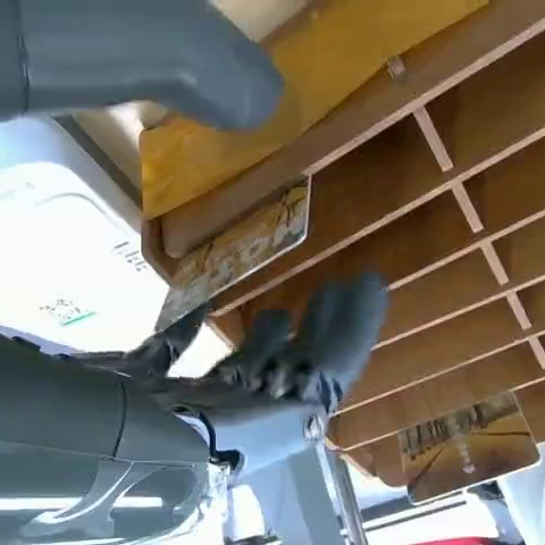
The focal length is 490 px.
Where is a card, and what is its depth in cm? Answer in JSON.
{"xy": [468, 447], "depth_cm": 19.4}
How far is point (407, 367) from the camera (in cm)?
20.2
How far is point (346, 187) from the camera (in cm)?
16.8
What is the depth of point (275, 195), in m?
0.150
